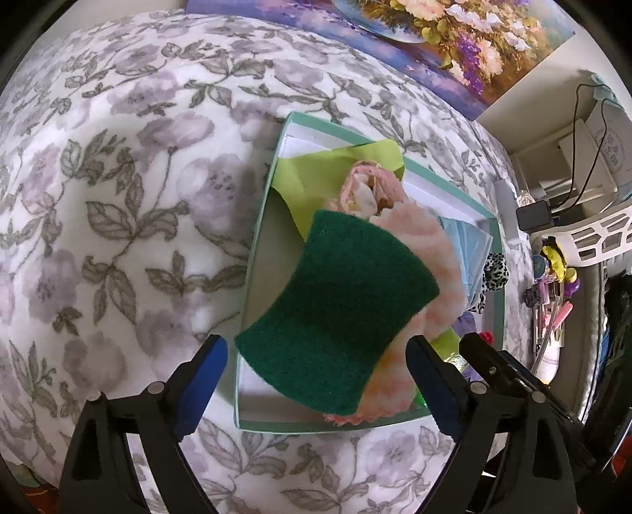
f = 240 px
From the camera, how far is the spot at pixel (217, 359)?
10.0 cm
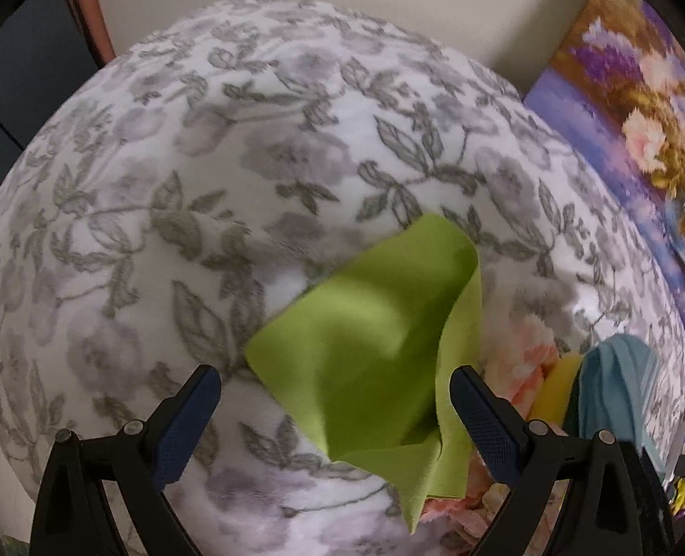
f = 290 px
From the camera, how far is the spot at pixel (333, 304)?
14.6 cm
